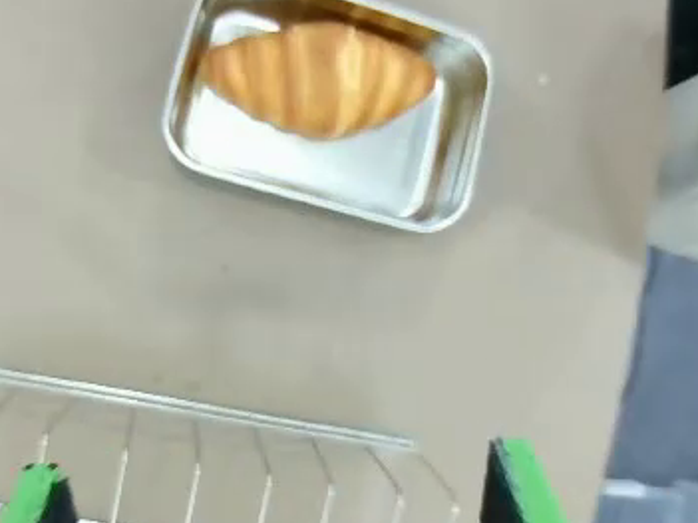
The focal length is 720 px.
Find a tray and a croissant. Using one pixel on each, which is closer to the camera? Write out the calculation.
Tray: pixel (404, 175), depth ≈ 47.6 cm
Croissant: pixel (321, 78), depth ≈ 41.6 cm
Comparison: 41.6 < 47.6
Closer to the camera: croissant
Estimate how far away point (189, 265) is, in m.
0.461
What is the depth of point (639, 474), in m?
1.507
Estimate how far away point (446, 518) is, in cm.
49.3
